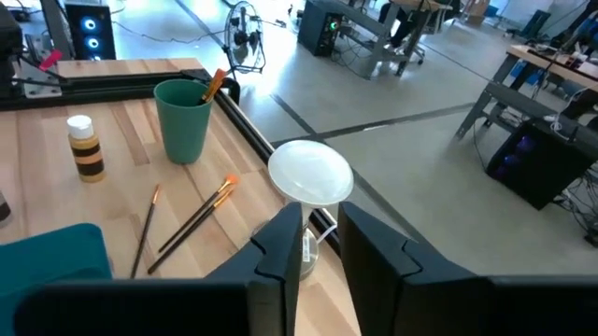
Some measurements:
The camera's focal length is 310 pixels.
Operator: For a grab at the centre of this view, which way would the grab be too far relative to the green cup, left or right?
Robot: right
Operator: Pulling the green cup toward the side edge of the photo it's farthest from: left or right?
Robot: right
